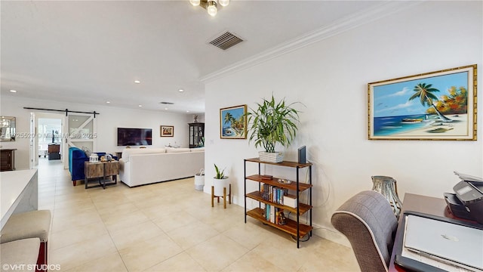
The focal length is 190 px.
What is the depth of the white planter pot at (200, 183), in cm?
410.5
